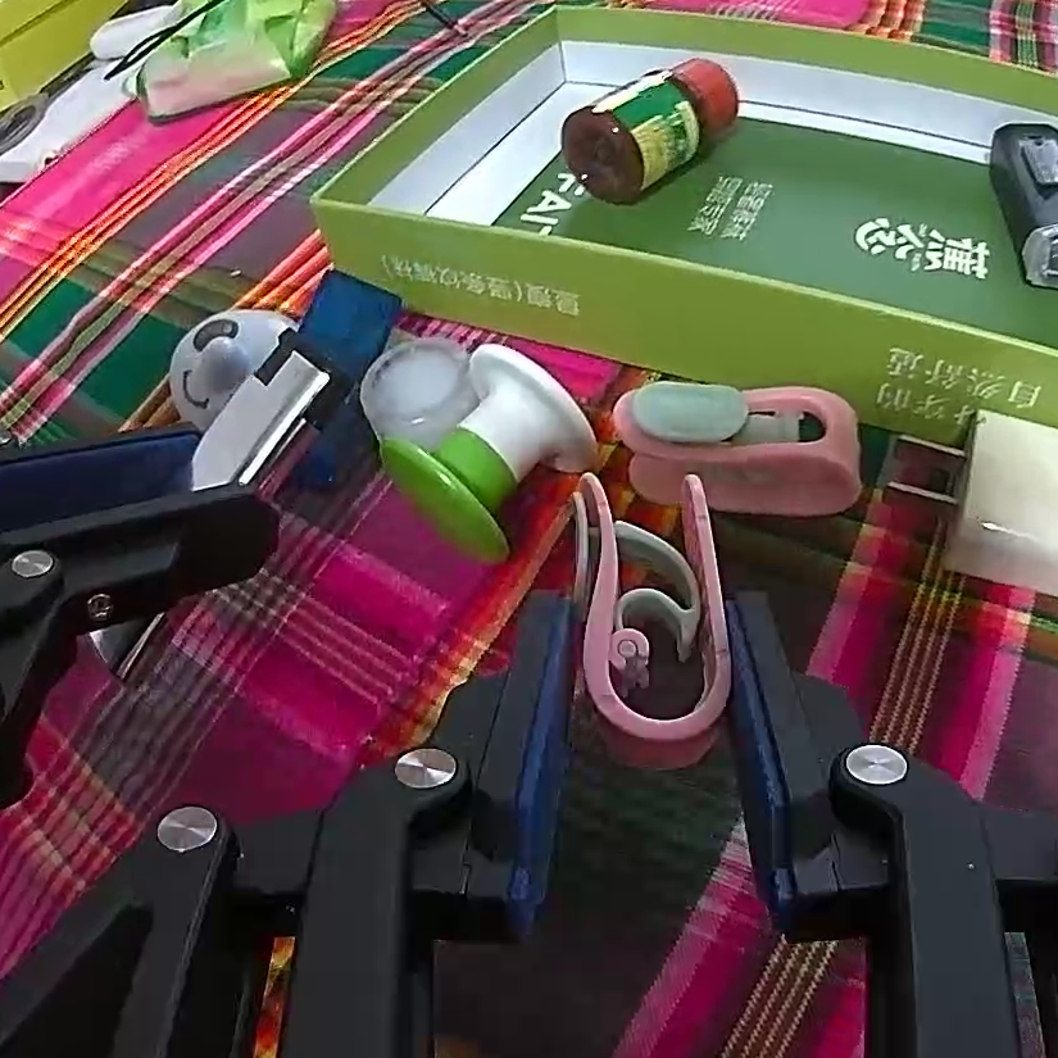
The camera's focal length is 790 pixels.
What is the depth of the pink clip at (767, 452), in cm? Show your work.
Actual size ≈ 4.4 cm
Endpoints: (632, 452), (858, 452)
Apparent size = 858 − 632 = 226 px
Depth = focal length × actual size / apparent size = 790 × 4.4 / 226 = 15.4 cm
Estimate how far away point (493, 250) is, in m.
0.180
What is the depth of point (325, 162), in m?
0.284
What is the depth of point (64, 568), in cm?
9.8
